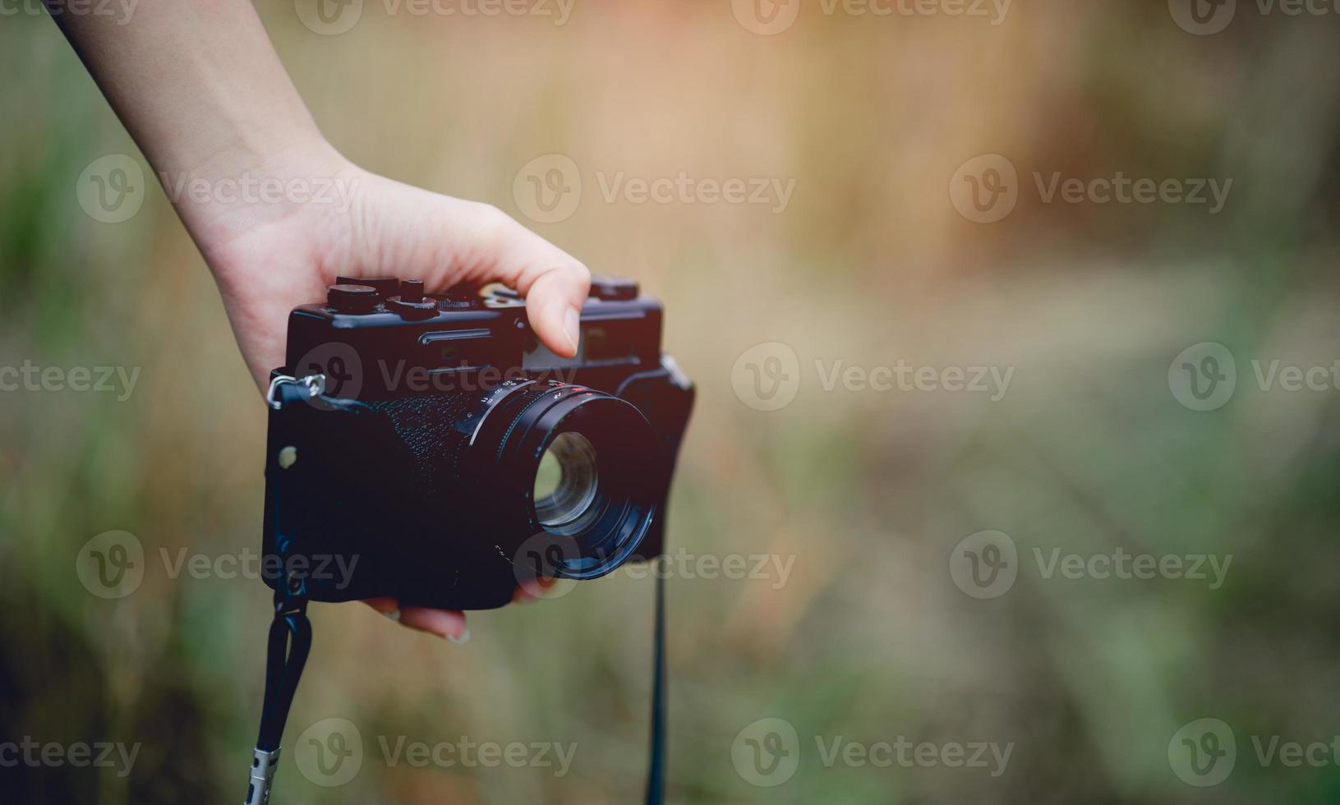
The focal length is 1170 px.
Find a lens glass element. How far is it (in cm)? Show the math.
Location: (566, 481)
Endpoints: (555, 528), (577, 433)
Span in the image = √((577 − 555)² + (528 − 433)²) = 98 px
True span ≈ 3.1 cm
Depth = focal length × true span / span in the image = 1170 × 3.1 / 98 = 37.0 cm
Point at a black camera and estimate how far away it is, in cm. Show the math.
Location: (465, 442)
Endpoints: (269, 466), (686, 418)
Span in the image = √((686 − 269)² + (466 − 418)²) = 420 px
True span ≈ 11.8 cm
Depth = focal length × true span / span in the image = 1170 × 11.8 / 420 = 32.9 cm
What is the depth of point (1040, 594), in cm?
54.3
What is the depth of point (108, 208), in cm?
47.3
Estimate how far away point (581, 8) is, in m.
0.53
